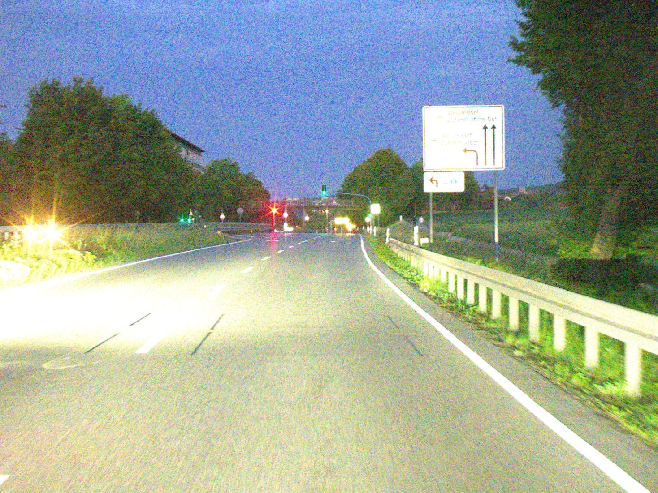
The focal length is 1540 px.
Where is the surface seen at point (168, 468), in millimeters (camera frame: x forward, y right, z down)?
(9163, -957, 1316)

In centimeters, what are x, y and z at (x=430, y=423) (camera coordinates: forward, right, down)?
(1125, 74, 128)

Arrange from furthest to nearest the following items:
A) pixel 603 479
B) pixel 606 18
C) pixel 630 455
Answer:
pixel 606 18 → pixel 630 455 → pixel 603 479

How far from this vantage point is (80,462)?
9239mm

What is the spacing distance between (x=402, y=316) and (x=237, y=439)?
12343 mm

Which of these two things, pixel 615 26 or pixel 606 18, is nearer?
pixel 615 26

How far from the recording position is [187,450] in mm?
9814

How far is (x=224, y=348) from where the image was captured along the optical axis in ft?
55.7

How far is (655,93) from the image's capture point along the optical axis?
26.0m

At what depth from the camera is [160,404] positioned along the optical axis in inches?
474

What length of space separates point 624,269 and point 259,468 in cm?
1976

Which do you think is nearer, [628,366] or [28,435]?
[28,435]

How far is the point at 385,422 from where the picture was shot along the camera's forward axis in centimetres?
1124

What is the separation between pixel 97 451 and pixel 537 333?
11750 millimetres

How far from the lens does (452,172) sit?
47899mm

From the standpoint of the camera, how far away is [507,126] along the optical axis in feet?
157

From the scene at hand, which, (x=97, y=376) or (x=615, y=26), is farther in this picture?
(x=615, y=26)

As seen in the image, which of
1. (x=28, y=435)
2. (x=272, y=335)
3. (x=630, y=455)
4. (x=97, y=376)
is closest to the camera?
(x=630, y=455)

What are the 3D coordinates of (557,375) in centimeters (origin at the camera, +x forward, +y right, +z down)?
(1473, 219, 123)

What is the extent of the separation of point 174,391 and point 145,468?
384 cm

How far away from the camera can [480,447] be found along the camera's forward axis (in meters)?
9.96

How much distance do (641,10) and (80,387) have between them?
47.9 ft

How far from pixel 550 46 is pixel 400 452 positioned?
21.8m
